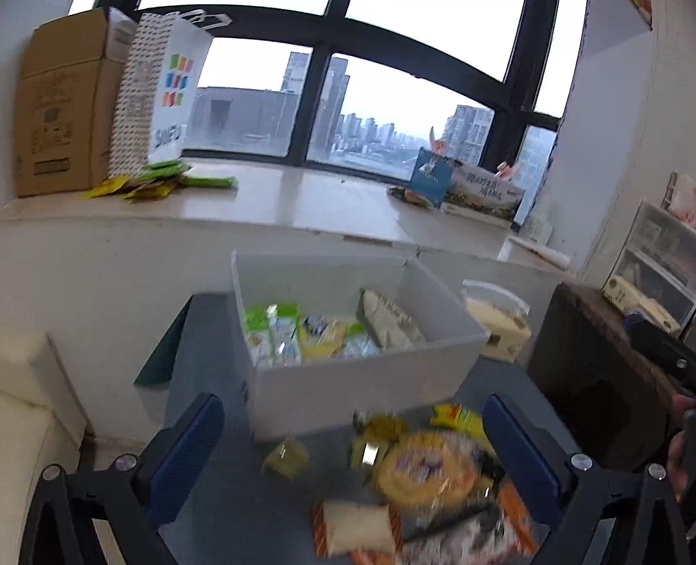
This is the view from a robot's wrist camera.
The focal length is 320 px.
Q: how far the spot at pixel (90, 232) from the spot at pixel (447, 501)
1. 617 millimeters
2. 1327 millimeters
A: 1.
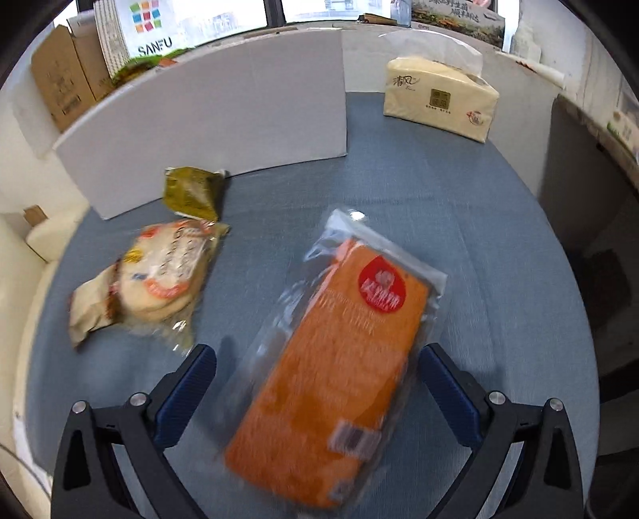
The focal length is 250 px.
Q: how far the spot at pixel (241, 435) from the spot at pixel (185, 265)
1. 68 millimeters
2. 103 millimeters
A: 2.
